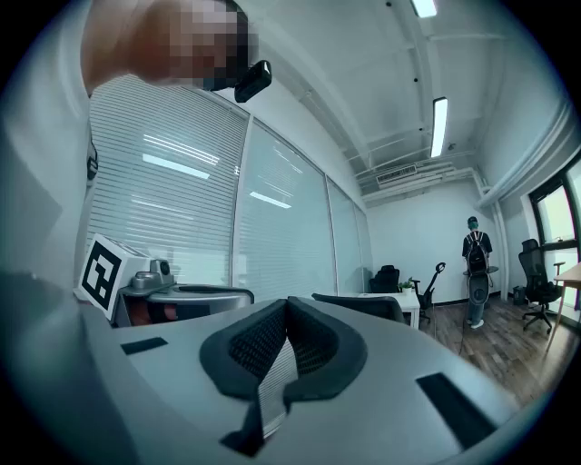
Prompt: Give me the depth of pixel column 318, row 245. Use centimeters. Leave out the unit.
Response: 124.0

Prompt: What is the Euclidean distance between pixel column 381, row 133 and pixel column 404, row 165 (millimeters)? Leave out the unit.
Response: 1082

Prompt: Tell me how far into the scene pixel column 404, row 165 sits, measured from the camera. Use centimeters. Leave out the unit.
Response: 248.1

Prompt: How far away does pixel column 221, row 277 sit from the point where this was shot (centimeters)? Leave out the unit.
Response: 57.7

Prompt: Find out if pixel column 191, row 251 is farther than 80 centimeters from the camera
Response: no

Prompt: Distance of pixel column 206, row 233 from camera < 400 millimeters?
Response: no

